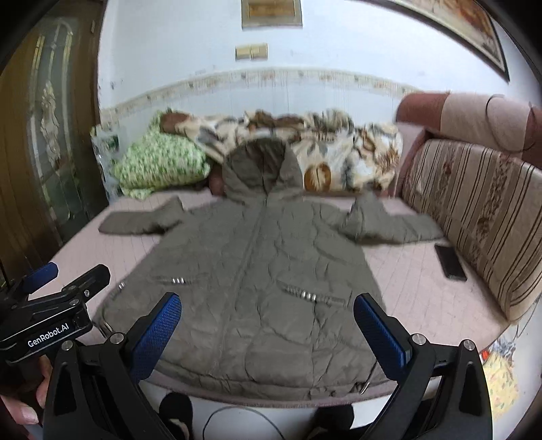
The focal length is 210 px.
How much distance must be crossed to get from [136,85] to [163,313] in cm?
146.2

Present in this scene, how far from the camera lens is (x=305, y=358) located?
23.8 centimetres

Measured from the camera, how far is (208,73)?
850mm

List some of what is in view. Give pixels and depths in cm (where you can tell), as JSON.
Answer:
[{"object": "blanket", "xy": [338, 152], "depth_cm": 76.9}, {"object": "phone", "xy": [451, 266]}]

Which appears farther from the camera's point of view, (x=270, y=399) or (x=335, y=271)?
(x=335, y=271)

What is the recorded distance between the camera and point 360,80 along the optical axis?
2.660 feet

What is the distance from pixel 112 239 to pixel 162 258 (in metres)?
0.310

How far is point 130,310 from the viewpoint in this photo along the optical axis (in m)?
0.292

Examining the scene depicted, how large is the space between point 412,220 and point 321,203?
318 mm

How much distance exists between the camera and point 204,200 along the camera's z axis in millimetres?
820

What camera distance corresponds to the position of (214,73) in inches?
33.50

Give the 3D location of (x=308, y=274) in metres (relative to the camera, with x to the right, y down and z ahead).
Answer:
(0.078, 0.077, 0.383)

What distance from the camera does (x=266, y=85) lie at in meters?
0.880

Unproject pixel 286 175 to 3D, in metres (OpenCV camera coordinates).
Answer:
(0.064, -0.196, 0.684)

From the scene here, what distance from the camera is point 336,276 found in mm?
371

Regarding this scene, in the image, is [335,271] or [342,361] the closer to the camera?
[342,361]

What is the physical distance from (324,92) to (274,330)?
109.9 centimetres

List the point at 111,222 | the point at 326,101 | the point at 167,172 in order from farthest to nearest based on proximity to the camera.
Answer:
the point at 326,101 > the point at 167,172 > the point at 111,222
